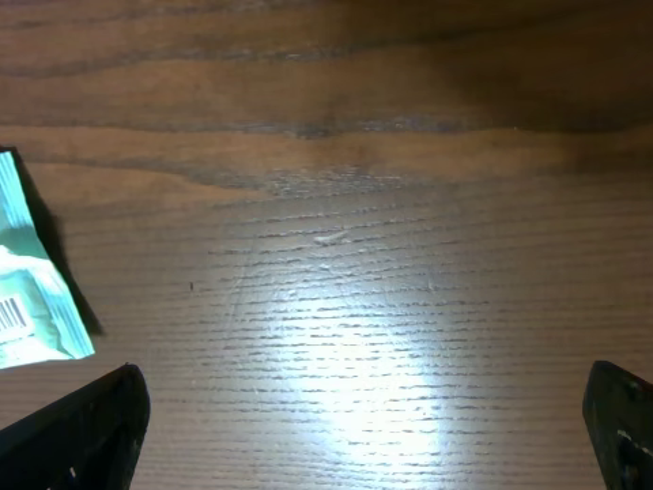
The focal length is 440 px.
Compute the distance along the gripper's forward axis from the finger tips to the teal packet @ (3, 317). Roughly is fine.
About 7 centimetres.
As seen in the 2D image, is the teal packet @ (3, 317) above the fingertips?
Yes.
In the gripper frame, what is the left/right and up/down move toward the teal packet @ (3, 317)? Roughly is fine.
Left: 14 centimetres; down: 3 centimetres.
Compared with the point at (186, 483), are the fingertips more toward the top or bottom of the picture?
Top.
